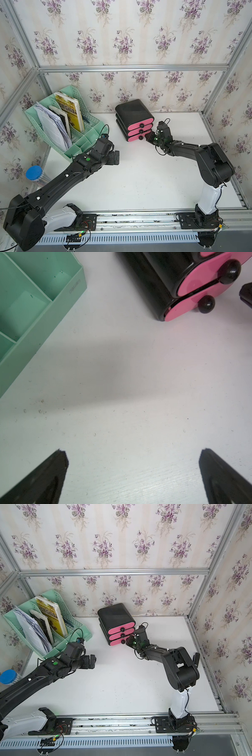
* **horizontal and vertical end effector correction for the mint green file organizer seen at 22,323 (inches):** left 7, up 2
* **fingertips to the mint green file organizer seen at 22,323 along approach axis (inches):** 7
